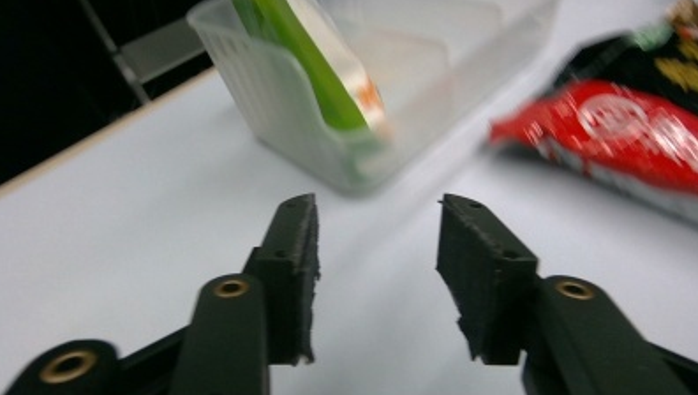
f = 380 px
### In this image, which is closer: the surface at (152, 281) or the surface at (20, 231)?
The surface at (152, 281).

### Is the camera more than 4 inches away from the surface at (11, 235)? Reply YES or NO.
YES.

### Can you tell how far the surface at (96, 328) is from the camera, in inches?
7.8 inches.

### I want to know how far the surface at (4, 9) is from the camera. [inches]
38.0 inches.

